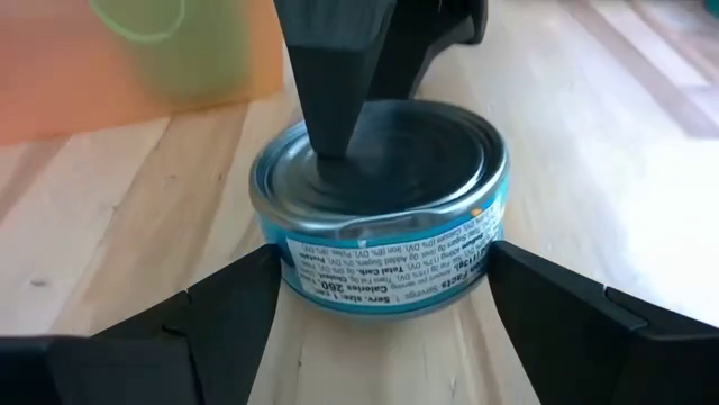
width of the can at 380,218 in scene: 7 centimeters
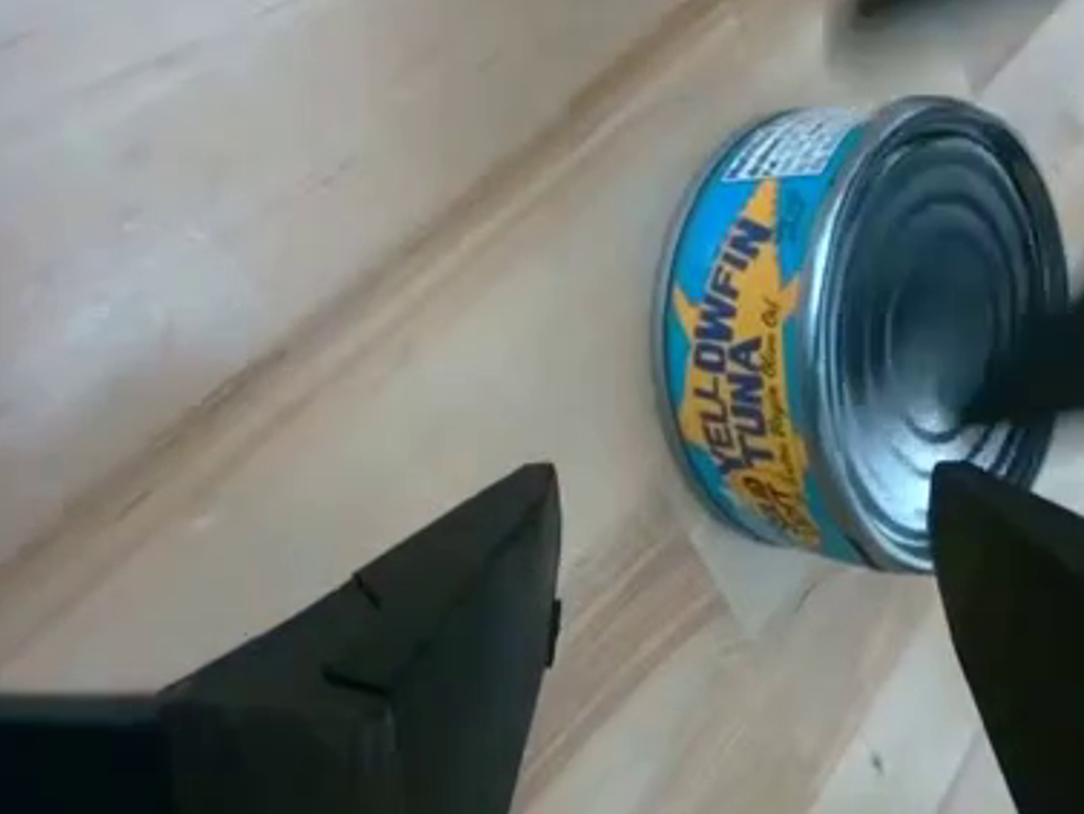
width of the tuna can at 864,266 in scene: 6 centimeters
